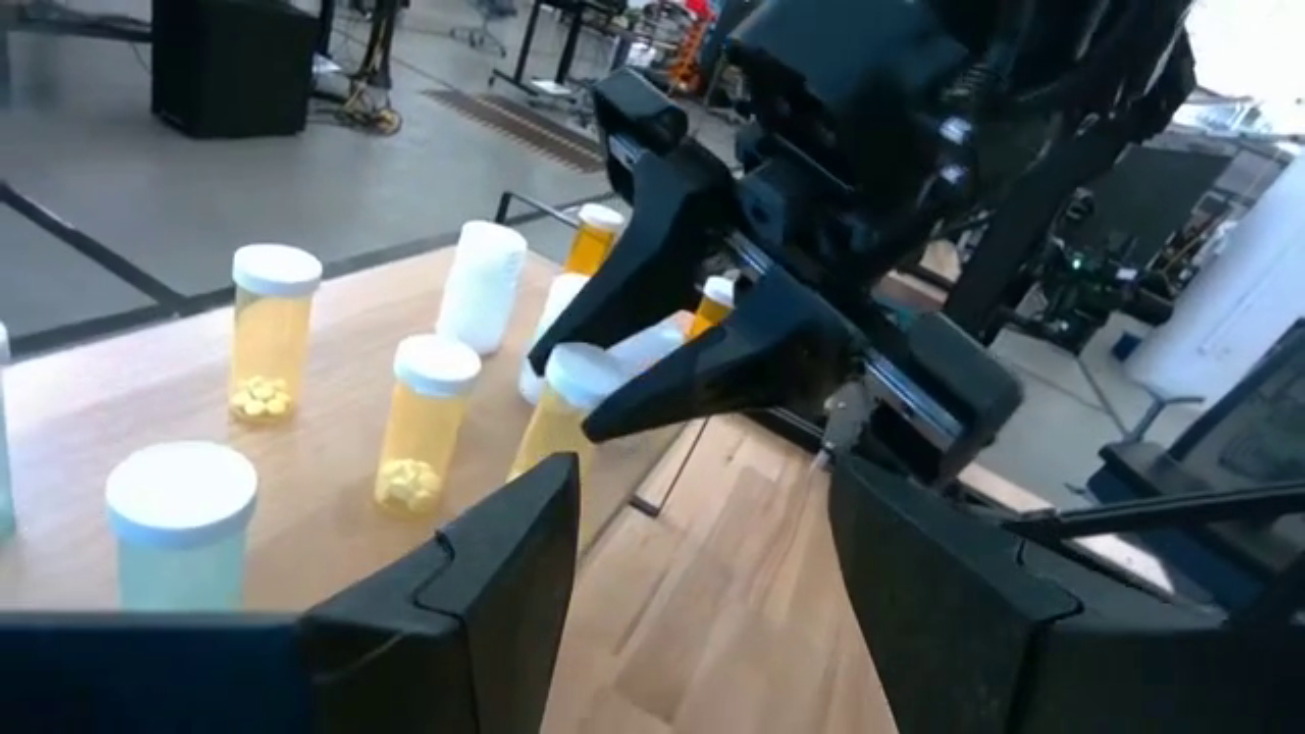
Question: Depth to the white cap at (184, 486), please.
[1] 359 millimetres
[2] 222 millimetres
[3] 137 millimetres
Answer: [3]

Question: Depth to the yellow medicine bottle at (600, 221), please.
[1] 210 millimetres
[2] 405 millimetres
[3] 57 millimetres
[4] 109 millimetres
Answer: [2]

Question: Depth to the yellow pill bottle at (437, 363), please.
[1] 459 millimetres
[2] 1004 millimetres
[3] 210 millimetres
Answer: [3]

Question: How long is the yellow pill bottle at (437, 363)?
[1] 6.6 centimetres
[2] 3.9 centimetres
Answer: [1]

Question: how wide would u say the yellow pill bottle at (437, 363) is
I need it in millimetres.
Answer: 22 millimetres

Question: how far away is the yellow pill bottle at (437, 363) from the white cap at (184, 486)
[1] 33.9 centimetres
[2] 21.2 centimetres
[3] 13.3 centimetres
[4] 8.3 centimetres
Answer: [4]

